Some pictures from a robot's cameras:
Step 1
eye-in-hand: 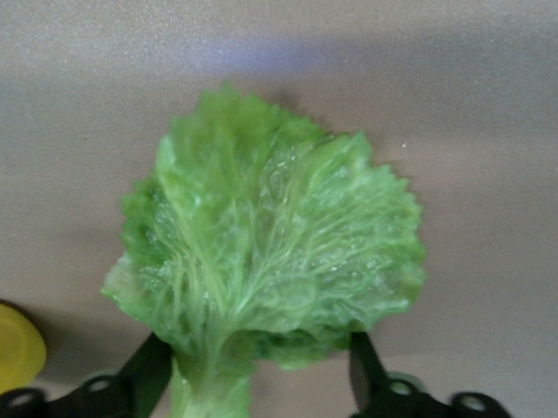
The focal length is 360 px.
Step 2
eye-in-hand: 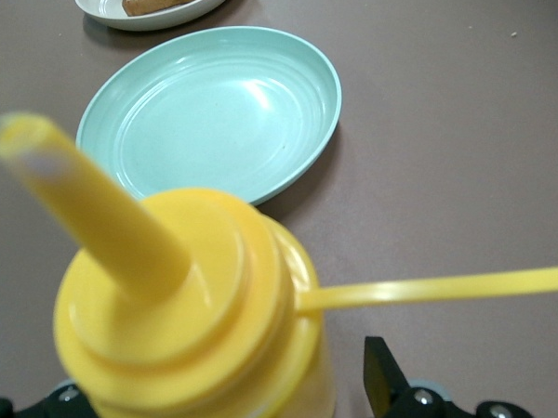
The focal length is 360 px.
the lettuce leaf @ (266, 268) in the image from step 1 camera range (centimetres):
12.0
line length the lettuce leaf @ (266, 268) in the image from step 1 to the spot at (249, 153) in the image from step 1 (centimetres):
3.9
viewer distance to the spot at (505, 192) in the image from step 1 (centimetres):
12.6
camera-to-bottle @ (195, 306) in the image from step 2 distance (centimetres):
7.0
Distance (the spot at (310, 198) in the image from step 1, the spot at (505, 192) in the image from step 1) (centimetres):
7.2
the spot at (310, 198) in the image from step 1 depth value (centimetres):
11.6
